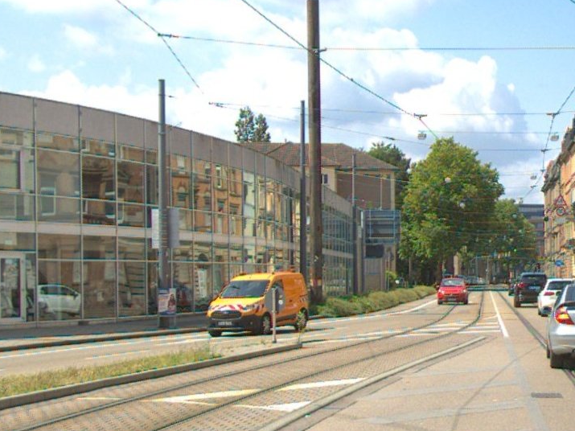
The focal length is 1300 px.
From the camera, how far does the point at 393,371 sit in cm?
2023

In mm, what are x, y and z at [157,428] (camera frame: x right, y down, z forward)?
(-1326, 2089, 13638)

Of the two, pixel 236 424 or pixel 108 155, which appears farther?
pixel 108 155

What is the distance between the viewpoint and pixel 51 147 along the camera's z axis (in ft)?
152

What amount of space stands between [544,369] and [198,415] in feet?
24.1

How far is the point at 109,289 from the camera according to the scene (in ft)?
194

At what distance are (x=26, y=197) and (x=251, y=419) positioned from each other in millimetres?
31095

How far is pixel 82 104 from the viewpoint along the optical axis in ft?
151

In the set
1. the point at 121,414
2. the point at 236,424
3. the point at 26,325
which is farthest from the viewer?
the point at 26,325

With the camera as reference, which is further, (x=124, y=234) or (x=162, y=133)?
(x=124, y=234)

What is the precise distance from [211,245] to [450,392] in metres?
38.8

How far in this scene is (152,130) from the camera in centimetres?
5024

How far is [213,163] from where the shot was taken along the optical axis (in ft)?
182

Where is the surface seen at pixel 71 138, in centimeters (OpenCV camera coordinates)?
(-726, -246, 4604)

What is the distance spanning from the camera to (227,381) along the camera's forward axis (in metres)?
19.4

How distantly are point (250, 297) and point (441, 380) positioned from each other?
21583 mm

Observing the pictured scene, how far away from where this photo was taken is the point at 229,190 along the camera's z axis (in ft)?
188

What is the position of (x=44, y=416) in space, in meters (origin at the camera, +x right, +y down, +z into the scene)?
(-2.67, 2.14, 14.96)

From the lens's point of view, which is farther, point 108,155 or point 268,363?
point 108,155

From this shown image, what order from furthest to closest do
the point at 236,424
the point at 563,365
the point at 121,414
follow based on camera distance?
1. the point at 563,365
2. the point at 121,414
3. the point at 236,424

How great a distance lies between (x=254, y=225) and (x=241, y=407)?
150ft

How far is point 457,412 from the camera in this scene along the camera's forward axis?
1418cm

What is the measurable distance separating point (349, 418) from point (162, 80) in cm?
3156
